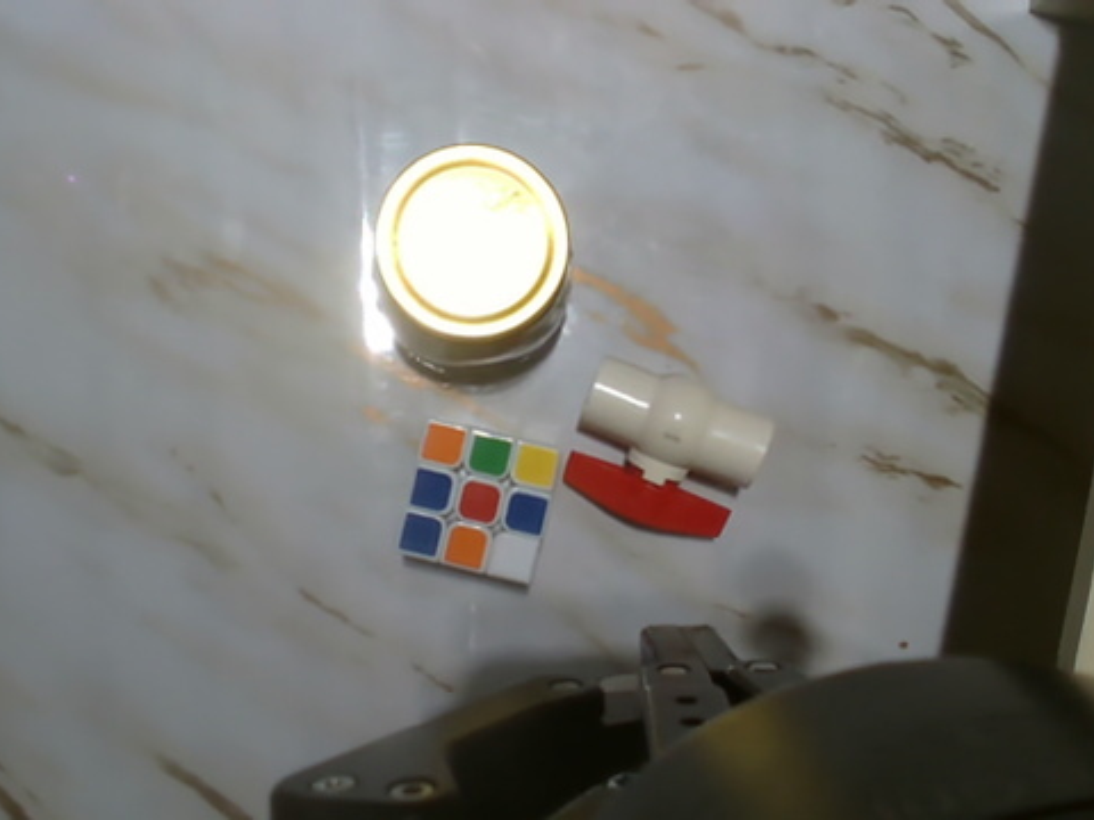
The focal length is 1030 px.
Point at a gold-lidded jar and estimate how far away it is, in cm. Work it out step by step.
Pixel: (472, 235)
Edges: (377, 260), (568, 260)
Apparent span = 568 - 377 = 191 px
Actual span ≈ 6.9 cm
Depth = focal length × actual span / apparent span = 1030 × 6.9 / 191 = 37.2 cm
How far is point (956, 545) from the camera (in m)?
0.46
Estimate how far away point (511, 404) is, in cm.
45.7
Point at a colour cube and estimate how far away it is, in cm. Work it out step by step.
Pixel: (472, 531)
Edges: (463, 571), (495, 436)
Apparent span = √((495 - 463)² + (571 - 436)²) = 139 px
Actual span ≈ 5.4 cm
Depth = focal length × actual span / apparent span = 1030 × 5.4 / 139 = 40.0 cm
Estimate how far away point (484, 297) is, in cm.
37.1
